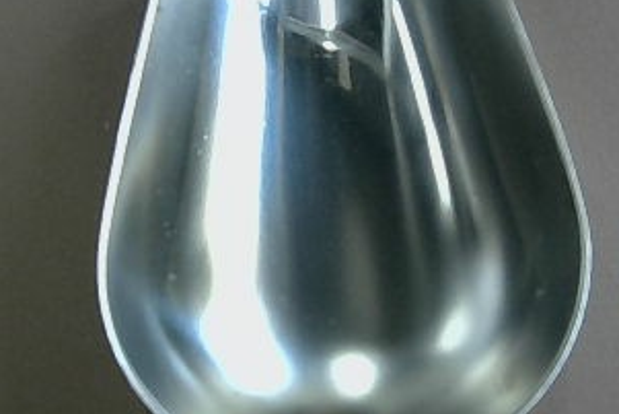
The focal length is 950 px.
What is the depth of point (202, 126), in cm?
21.2
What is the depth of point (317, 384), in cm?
20.2
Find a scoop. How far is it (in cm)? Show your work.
Location: (346, 272)
Opposite edges: (109, 337), (583, 303)
Size in pixels = √((583 − 109)² + (337 − 303)²) = 475 px
Physical size ≈ 9.6 cm
Distance = focal length × physical size ÷ size in pixels = 950 × 9.6 ÷ 475 = 19.2 cm
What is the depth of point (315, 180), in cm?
21.2
